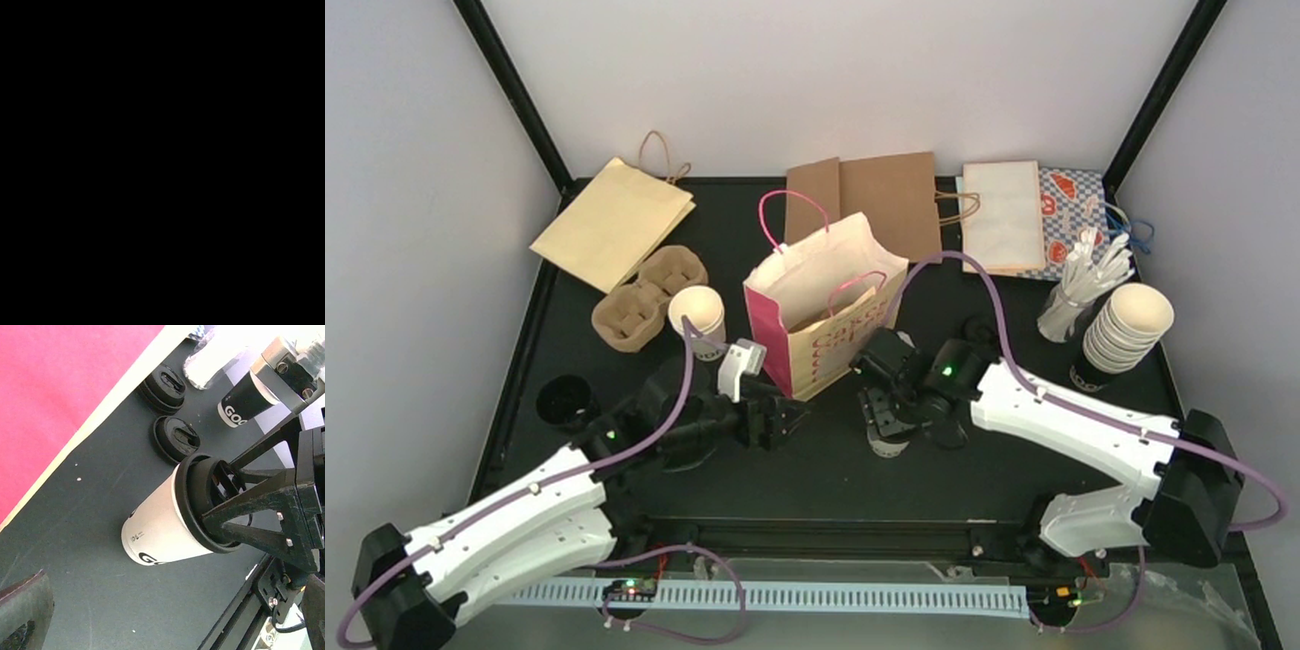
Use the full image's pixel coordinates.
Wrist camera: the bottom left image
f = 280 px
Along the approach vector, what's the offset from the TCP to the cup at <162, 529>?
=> 0.130 meters
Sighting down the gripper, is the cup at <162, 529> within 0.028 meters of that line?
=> No
